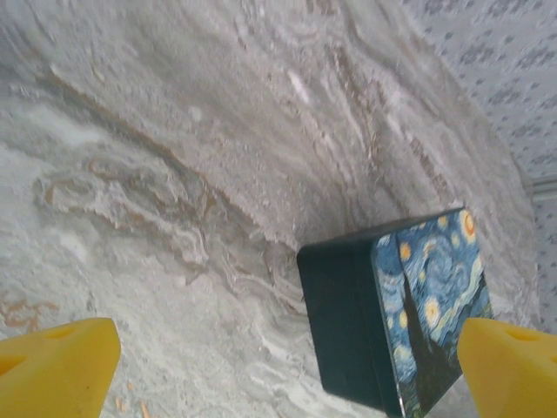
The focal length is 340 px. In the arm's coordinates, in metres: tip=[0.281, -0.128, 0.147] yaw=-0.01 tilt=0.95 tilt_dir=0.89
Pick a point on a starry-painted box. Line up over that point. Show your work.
Starry-painted box: pixel (393, 289)
Where the gripper would land: (131, 315)
Error right in the picture ≈ 0.145 m
Error up in the picture ≈ 0.015 m
Picture right, in the arm's axes = (cos(yaw), sin(yaw)) = (cos(-0.01), sin(-0.01)) = (1.000, -0.010)
Picture up, in the arm's axes = (-sin(yaw), cos(yaw)) = (0.010, 1.000)
Move = error right · picture right + error up · picture up = 0.145 · (1.000, -0.010) + 0.015 · (0.010, 1.000) = (0.145, 0.014) m
Target = tip + move = (0.281, -0.128) + (0.145, 0.014) = (0.426, -0.114) m
Distance to move = √(0.145² + 0.014²) = 0.146 m
Already lined up (within 0.02 m)? 0.146 ≥ 0.02, so no
